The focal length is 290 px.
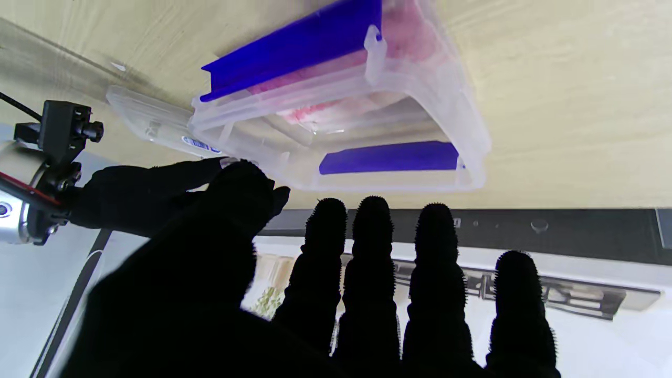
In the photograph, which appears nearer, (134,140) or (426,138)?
(426,138)

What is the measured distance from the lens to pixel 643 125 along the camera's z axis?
0.695ft

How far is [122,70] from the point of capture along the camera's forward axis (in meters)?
0.28

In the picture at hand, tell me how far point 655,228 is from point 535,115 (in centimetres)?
31.6

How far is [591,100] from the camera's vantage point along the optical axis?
0.653ft

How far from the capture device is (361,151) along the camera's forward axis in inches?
12.52

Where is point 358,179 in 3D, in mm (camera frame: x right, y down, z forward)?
(15, -11, 302)

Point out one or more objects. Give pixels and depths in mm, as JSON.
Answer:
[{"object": "box", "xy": [336, 109], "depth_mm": 265}]

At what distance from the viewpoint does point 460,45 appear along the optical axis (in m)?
0.18

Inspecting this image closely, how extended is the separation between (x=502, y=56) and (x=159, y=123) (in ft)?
1.24

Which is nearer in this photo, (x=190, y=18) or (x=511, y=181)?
(x=190, y=18)

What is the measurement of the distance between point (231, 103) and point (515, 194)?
15.19 inches

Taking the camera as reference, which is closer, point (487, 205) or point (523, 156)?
point (523, 156)

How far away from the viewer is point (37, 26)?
24.5 cm

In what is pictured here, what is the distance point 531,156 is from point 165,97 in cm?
39.9

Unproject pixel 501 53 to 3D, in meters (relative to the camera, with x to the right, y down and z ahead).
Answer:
(0.098, -0.085, 0.178)

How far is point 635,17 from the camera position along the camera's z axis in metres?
0.14

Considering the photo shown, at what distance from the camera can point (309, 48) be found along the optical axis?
157 millimetres
